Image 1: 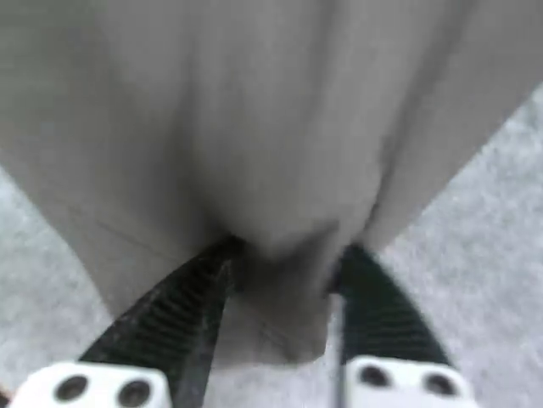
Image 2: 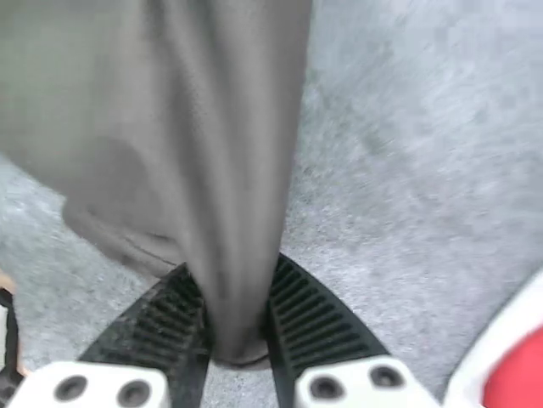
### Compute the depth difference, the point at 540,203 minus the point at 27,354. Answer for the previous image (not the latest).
-49 millimetres.

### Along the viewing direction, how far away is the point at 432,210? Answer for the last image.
214 millimetres.

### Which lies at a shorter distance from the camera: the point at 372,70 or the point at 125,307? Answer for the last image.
The point at 372,70.

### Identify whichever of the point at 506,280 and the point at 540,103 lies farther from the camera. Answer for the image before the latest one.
The point at 506,280.

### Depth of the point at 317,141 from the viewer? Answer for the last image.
202 millimetres.

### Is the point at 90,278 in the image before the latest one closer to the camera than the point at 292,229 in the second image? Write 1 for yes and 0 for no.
1

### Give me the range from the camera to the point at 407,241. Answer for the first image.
133 millimetres.

